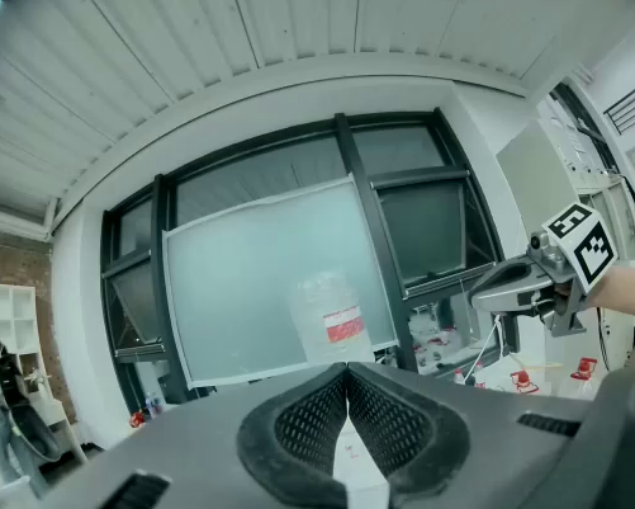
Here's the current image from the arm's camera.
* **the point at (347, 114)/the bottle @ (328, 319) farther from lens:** The point at (347, 114)
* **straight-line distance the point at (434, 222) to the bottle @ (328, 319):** 1.2 m
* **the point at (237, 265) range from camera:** 1.3 m
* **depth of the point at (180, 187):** 1.6 m
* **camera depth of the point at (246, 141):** 1.5 m
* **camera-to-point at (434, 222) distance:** 1.3 m
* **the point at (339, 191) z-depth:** 1.4 m
